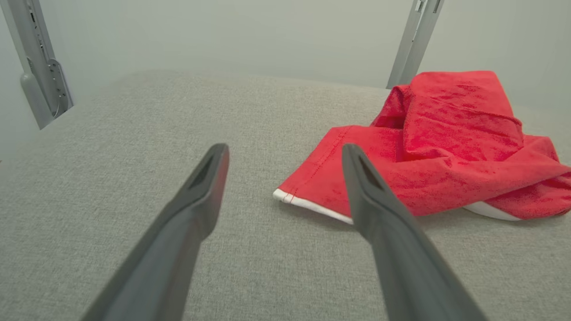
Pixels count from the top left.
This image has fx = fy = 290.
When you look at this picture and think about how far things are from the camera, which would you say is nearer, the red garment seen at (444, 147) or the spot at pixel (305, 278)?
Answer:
The spot at pixel (305, 278)
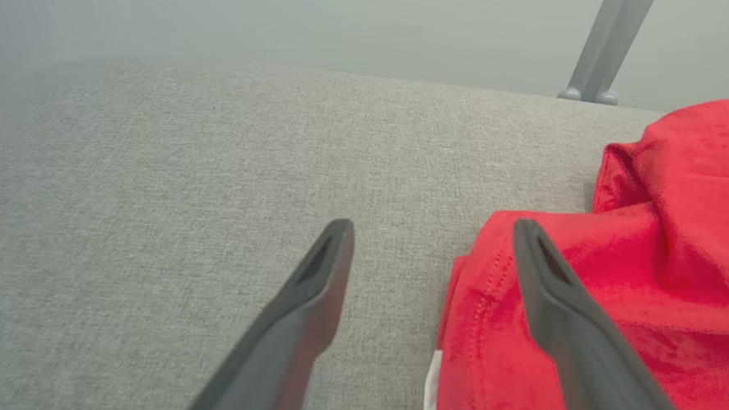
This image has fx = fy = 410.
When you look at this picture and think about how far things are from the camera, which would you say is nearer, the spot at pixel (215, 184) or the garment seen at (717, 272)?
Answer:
The garment seen at (717, 272)
